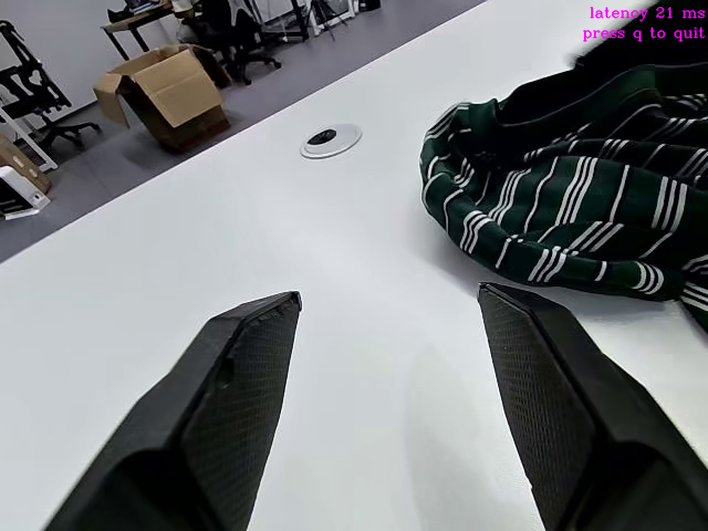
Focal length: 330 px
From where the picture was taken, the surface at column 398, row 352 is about 18.5 cm away.
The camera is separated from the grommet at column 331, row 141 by 37.2 cm.
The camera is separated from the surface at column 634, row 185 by 16.2 cm.
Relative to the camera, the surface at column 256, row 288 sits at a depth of 24.9 cm.
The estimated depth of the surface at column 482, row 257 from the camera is 18.9 cm.
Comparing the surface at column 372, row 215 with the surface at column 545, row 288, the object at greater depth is the surface at column 372, row 215.
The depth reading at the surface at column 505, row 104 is 24.3 cm.
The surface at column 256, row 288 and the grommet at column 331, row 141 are 20.8 cm apart.
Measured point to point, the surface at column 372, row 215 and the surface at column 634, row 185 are 16.7 cm apart.
